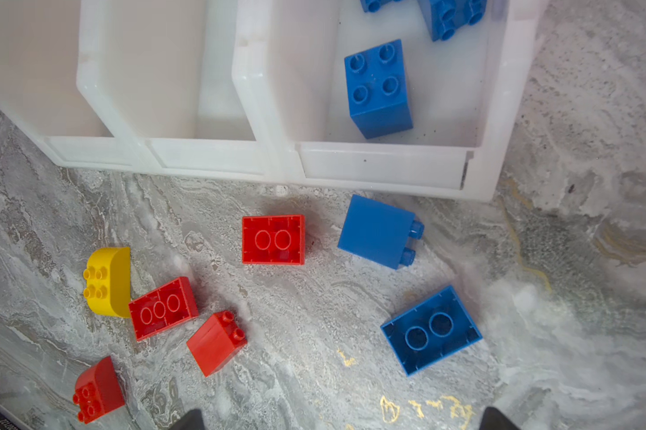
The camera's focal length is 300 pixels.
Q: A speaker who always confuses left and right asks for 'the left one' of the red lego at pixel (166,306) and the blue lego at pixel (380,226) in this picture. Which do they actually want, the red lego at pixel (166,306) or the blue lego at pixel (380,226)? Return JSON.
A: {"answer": "the blue lego"}
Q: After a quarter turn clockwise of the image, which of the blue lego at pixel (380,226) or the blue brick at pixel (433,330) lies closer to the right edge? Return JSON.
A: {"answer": "the blue lego"}
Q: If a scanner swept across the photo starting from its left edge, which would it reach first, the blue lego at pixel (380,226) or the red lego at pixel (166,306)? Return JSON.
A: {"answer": "the red lego"}
